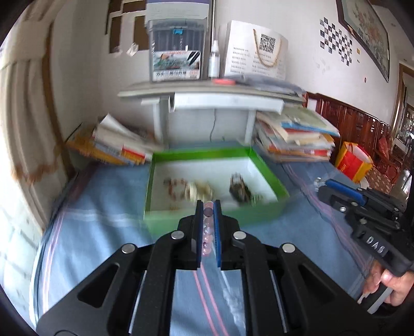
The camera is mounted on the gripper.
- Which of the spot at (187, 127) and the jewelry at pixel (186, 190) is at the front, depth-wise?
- the jewelry at pixel (186, 190)
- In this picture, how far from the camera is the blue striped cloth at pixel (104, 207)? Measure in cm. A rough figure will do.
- 32cm
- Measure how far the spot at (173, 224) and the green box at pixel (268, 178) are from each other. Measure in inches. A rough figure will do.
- 9in
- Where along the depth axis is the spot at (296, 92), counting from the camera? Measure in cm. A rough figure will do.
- 35cm
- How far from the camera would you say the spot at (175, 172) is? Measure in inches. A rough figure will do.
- 16in
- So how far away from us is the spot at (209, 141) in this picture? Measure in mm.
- 662mm
